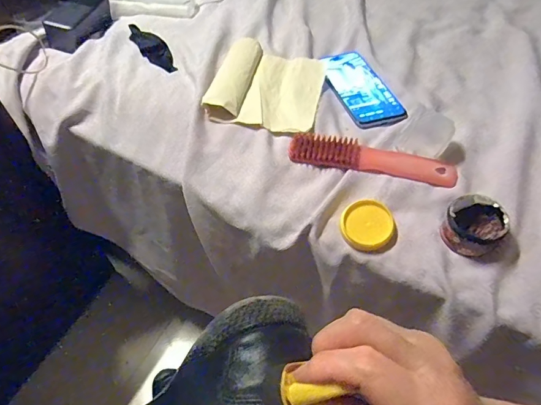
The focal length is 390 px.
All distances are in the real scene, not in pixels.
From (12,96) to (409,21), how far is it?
0.66 m

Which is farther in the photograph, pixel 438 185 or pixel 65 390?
pixel 65 390

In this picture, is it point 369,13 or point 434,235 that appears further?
point 369,13

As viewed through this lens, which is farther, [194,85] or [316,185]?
[194,85]

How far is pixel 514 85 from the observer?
0.56 metres

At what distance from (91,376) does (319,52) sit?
753 millimetres

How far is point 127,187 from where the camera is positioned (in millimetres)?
571

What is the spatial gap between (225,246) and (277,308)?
271 mm

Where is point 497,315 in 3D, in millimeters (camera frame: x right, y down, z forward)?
(219, 111, 399)

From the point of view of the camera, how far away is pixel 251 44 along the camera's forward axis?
0.61 meters

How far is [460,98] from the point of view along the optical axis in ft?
1.86

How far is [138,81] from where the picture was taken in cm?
54.4

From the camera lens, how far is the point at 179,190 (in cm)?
50.1

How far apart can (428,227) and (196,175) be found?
0.28 m

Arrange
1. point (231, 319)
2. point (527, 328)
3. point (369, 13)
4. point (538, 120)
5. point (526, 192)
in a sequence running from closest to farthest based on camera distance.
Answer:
point (231, 319) → point (527, 328) → point (526, 192) → point (538, 120) → point (369, 13)

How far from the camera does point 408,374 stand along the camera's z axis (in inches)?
7.65

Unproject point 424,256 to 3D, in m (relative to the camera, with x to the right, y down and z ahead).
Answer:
(0.160, 0.057, 0.424)

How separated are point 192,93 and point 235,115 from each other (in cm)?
7.1

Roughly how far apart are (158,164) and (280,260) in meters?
0.20

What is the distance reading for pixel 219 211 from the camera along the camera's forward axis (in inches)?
19.09

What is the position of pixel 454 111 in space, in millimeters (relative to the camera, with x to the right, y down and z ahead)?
(245, -122, 546)

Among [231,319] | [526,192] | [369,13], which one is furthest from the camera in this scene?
[369,13]

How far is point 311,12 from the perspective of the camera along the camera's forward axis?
2.331ft
